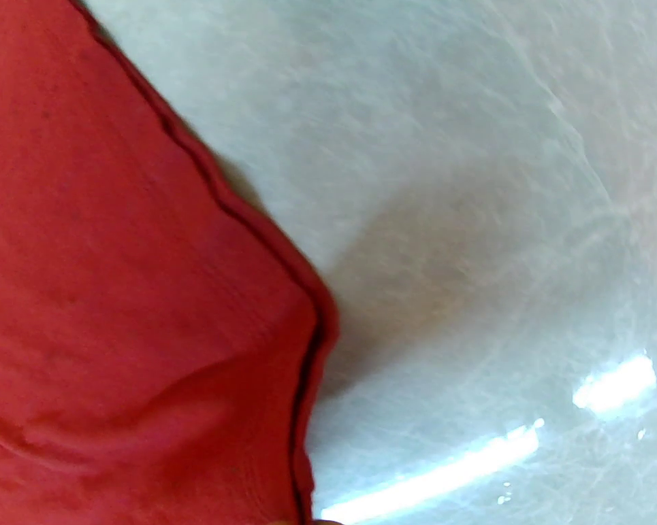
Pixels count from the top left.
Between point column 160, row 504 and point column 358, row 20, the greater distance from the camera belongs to point column 160, row 504.
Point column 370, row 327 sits 5 inches from the camera.
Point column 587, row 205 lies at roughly 4 inches from the camera.
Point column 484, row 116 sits 4 inches from the camera.
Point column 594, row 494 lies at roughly 4 inches from the camera.
